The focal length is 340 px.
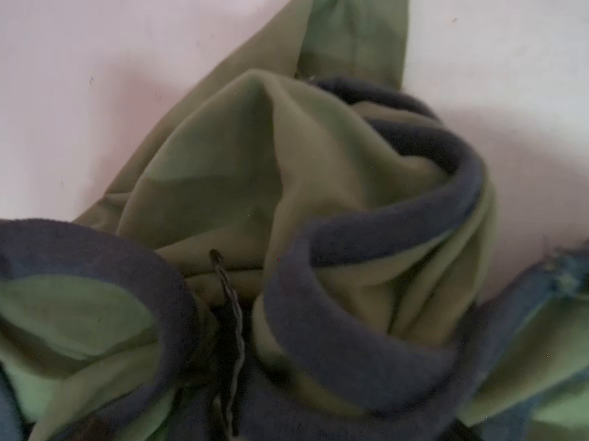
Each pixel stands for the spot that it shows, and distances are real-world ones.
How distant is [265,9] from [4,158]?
16.6 cm

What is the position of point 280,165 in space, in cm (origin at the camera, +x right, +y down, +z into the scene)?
(-0.4, -1.4, 9.5)

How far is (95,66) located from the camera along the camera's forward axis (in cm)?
16.6

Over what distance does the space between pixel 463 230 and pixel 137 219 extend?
10.8 cm

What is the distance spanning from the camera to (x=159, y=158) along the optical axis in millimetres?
114

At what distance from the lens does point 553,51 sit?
0.134 meters

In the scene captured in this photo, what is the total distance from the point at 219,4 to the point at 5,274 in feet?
0.426

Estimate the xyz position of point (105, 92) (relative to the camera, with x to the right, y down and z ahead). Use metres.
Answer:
(-0.096, -0.060, 0.166)

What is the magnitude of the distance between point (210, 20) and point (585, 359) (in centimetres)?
17.9

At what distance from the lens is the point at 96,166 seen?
0.173 m

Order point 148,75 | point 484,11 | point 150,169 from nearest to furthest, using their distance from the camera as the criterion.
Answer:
point 150,169, point 484,11, point 148,75

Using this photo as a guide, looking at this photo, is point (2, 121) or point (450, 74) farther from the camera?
point (2, 121)

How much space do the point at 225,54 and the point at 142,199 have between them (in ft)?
0.246

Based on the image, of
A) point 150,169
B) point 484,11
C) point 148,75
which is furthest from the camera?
point 148,75

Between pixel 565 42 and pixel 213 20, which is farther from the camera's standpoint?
pixel 213 20

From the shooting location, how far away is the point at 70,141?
17.4 cm

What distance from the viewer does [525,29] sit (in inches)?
5.28

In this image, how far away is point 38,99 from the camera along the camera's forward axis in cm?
17.4

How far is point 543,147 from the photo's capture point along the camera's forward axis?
13.8cm

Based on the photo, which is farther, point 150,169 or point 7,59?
point 7,59

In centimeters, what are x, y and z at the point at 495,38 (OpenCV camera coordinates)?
(7.3, -6.3, 13.6)

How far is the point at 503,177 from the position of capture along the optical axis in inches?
5.57
